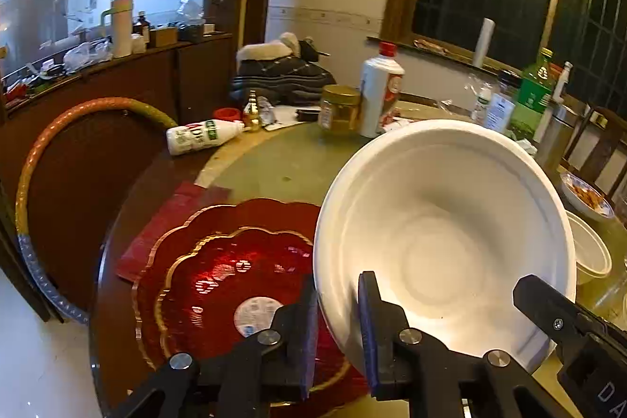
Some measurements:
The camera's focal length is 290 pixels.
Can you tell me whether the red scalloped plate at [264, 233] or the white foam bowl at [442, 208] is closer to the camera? The white foam bowl.
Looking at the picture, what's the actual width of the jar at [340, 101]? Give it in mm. Roughly 71 mm.
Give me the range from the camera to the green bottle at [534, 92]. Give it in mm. Roughly 627 mm.
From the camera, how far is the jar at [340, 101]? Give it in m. Roughly 0.499 m.
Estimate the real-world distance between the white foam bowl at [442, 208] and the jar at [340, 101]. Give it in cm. Roughly 39.3 cm.
